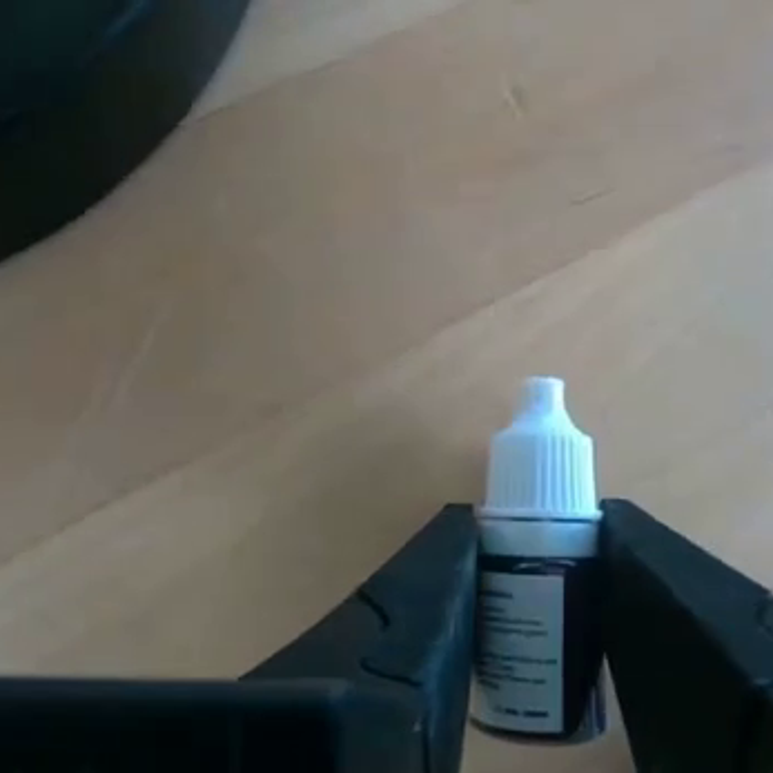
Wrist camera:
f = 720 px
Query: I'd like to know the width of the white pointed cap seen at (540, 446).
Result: 1.4 cm
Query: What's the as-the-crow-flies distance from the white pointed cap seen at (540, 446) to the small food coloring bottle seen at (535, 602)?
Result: 2.1 cm
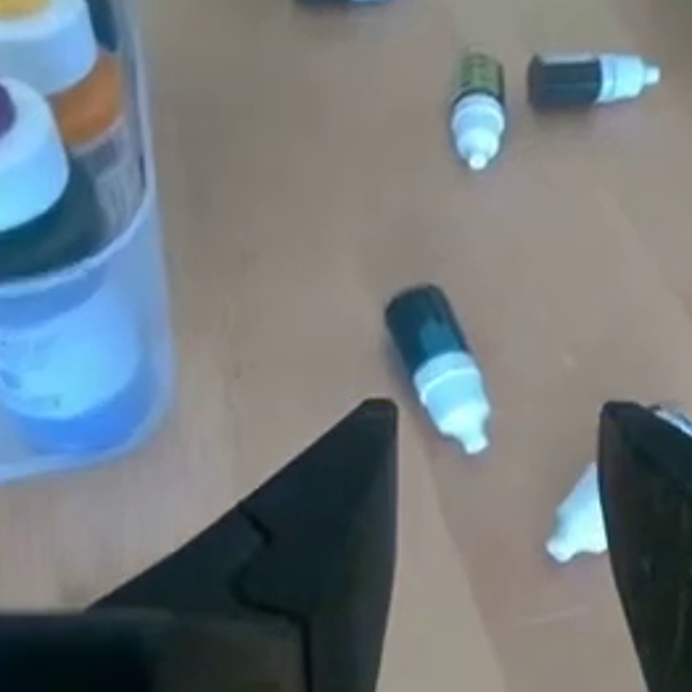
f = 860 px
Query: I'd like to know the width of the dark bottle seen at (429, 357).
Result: 1.8 cm
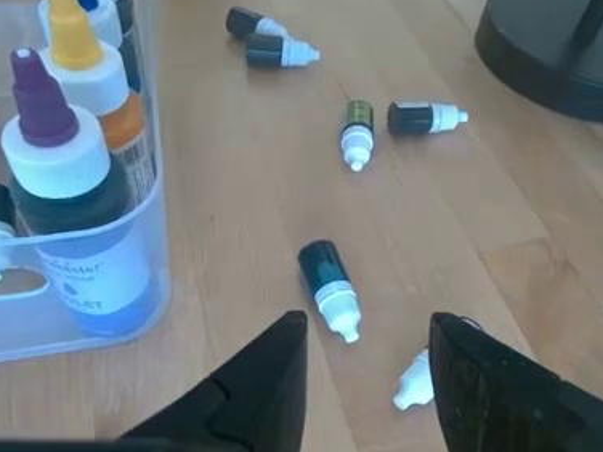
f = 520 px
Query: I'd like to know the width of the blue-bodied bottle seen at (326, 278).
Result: 1.8 cm
